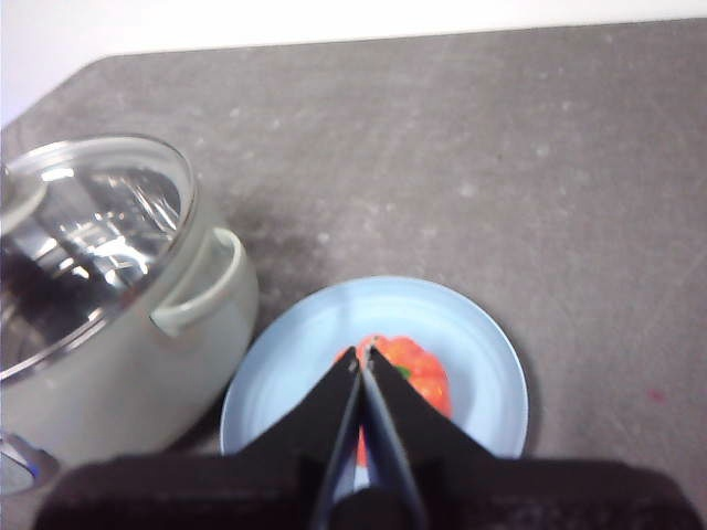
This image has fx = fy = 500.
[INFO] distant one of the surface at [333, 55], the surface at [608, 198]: The surface at [333, 55]
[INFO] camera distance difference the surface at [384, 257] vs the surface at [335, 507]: 37.0 cm
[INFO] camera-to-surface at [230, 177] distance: 57.8 cm
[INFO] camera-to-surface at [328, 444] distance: 8.2 cm
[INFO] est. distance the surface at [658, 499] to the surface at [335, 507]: 4.0 cm
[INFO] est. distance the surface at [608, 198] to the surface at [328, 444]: 42.0 cm
